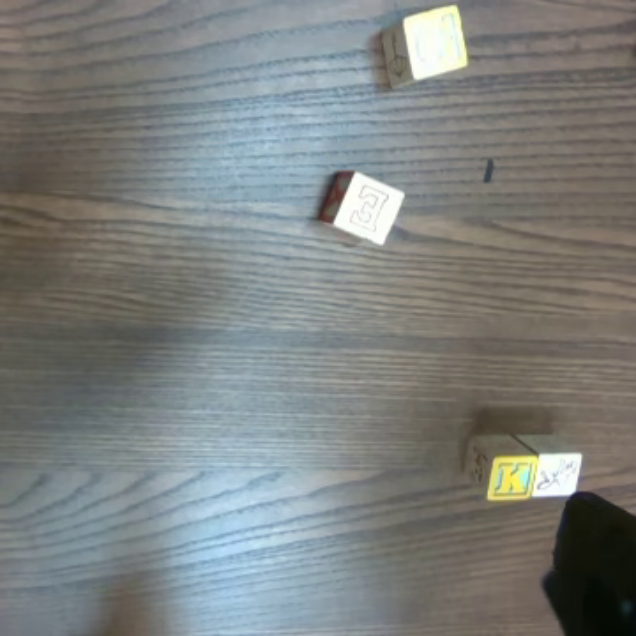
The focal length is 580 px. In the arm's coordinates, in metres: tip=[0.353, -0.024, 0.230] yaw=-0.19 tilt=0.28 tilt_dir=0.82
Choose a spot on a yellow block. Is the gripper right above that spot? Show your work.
Yellow block: at (513, 469)
Where the gripper would land: (185, 286)
Gap right in the picture ~ 0.198 m
Gap up in the picture ~ -0.113 m
Picture right, in the arm's axes = (cos(yaw), sin(yaw)) = (cos(-0.19), sin(-0.19)) = (0.982, -0.189)
Picture up, in the arm's axes = (-sin(yaw), cos(yaw)) = (0.189, 0.982)
Move = gap right * picture right + gap up * picture up = 0.198 * (0.982, -0.189) + (-0.113) * (0.189, 0.982) = (0.173, -0.148) m
Goal = tip + move = (0.353, -0.024) + (0.173, -0.148) = (0.526, -0.172) m
Distance to move = sqrt(0.173**2 + (-0.148)**2) = 0.228 m
Lined up (within 0.02 m)? 0.228 >= 0.02, so no
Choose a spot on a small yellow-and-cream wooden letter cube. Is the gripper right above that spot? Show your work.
Small yellow-and-cream wooden letter cube: at (426, 46)
Where the gripper would land: (185, 286)
Gap right in the picture ~ 0.121 m
Gap up in the picture ~ 0.125 m
Picture right, in the arm's axes = (cos(yaw), sin(yaw)) = (cos(-0.19), sin(-0.19)) = (0.982, -0.189)
Picture up, in the arm's axes = (-sin(yaw), cos(yaw)) = (0.189, 0.982)
Move = gap right * picture right + gap up * picture up = 0.121 * (0.982, -0.189) + 0.125 * (0.189, 0.982) = (0.142, 0.100) m
Goal = tip + move = (0.353, -0.024) + (0.142, 0.100) = (0.495, 0.076) m
Distance to move = sqrt(0.142**2 + 0.100**2) = 0.174 m
Lined up (within 0.02 m)? 0.174 >= 0.02, so no
